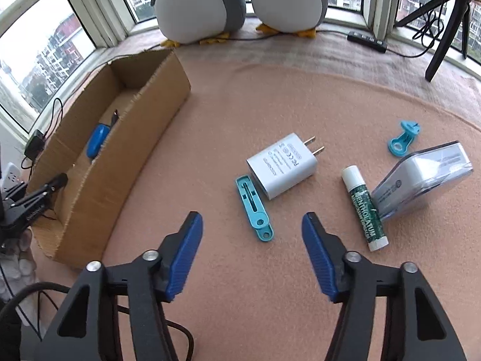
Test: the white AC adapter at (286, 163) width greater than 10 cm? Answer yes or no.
no
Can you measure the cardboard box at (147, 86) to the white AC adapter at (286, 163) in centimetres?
15.0
